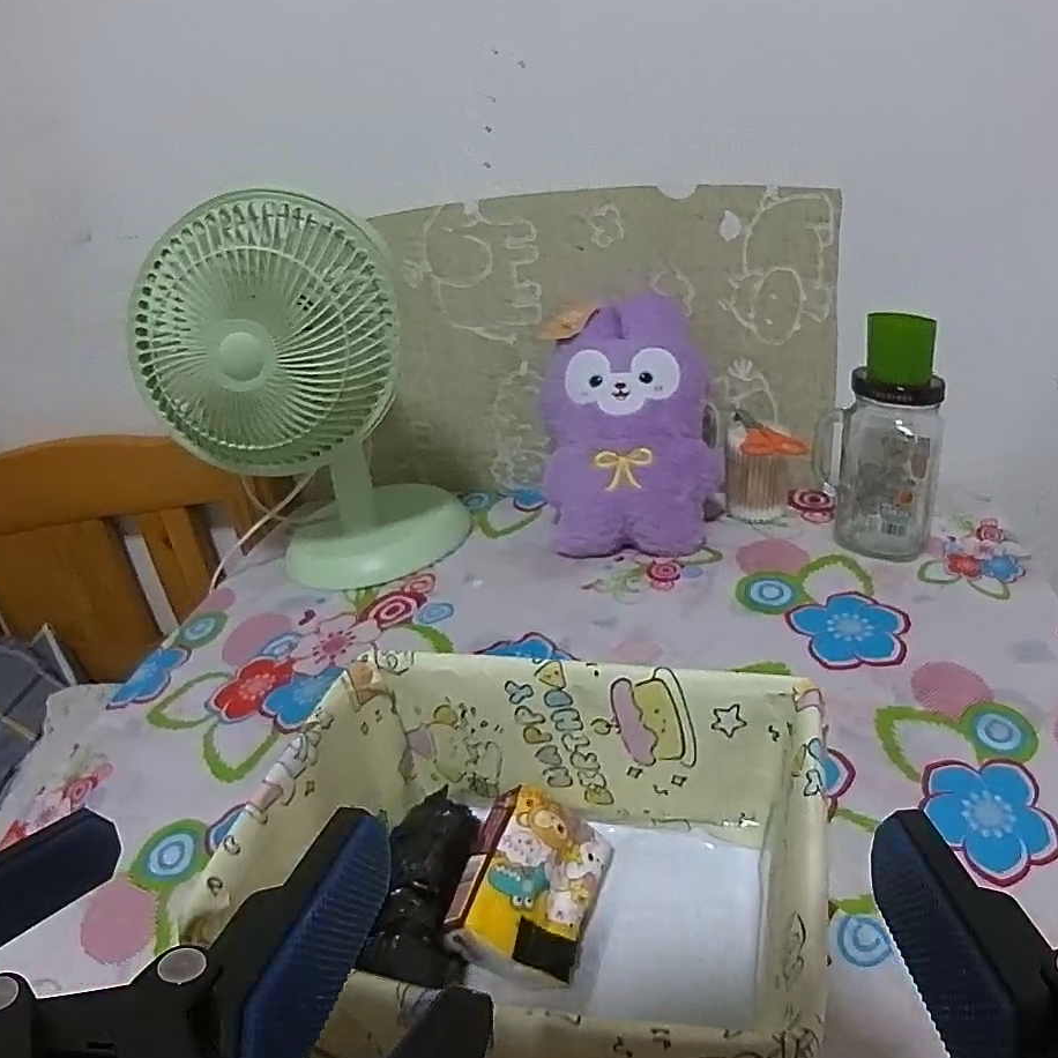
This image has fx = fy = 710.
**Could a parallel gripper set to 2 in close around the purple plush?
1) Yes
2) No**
2

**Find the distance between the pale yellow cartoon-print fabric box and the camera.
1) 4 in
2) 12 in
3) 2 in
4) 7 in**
2

